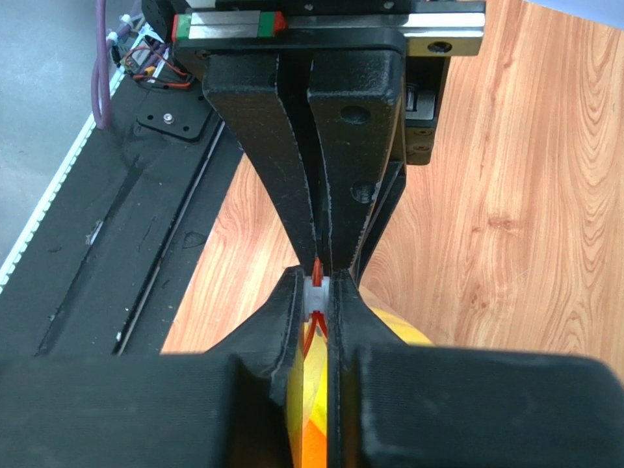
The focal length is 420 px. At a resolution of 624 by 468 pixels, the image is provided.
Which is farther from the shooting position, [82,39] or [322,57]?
[82,39]

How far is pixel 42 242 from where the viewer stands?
0.396 meters

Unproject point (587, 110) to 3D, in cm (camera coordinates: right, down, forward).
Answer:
(33.0, -14.8, 49.4)

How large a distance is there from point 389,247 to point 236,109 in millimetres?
331

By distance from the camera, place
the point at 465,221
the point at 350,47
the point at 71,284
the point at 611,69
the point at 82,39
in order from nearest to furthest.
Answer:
the point at 350,47 → the point at 71,284 → the point at 465,221 → the point at 82,39 → the point at 611,69

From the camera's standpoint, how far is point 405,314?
404 mm

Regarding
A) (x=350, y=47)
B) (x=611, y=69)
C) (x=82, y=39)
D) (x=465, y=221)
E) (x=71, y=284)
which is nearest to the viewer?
(x=350, y=47)

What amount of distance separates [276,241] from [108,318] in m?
0.170

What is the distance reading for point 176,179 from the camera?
43.0 cm

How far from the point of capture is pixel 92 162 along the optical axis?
425mm

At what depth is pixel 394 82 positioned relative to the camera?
3.83 inches

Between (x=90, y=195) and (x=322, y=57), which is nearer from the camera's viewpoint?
(x=322, y=57)

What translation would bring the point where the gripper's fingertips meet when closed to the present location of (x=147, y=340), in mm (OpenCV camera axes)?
(-151, 81, 234)

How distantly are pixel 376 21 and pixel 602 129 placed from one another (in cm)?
51.0

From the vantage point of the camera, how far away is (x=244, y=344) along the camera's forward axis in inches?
3.33

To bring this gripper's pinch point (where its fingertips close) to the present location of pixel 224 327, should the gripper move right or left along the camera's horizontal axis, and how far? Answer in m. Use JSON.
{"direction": "left", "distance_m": 0.081}

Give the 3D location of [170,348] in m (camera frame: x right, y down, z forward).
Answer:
(-0.128, 0.104, 0.380)

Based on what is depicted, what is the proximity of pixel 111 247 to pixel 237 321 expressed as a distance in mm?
142

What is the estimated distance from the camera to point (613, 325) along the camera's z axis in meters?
0.414

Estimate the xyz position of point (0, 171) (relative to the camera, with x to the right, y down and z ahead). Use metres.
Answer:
(-0.312, -0.063, 0.416)

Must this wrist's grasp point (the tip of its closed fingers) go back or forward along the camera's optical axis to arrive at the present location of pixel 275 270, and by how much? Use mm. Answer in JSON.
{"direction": "forward", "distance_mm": 260}

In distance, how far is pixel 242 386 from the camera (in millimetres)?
42

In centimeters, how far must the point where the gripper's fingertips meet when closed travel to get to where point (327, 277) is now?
1.3

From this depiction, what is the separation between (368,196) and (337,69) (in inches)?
1.82

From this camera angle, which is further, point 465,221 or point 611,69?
point 611,69

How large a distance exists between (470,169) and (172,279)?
1.093ft

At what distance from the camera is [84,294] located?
1.266 feet
